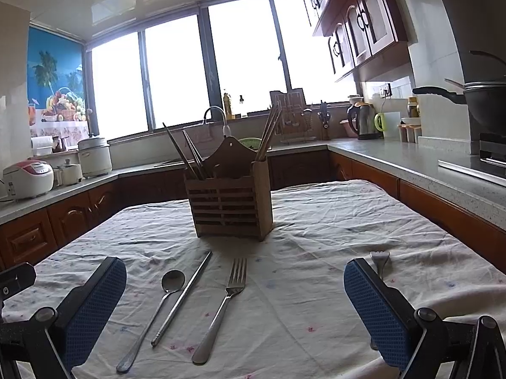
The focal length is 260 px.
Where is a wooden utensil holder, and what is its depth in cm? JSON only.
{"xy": [226, 206], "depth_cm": 47.7}
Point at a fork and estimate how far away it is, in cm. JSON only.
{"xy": [238, 273], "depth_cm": 35.2}
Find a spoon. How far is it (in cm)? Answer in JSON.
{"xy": [174, 279], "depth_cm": 33.5}
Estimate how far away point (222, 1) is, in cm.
209.0
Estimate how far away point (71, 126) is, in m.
2.16
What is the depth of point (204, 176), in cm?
52.6
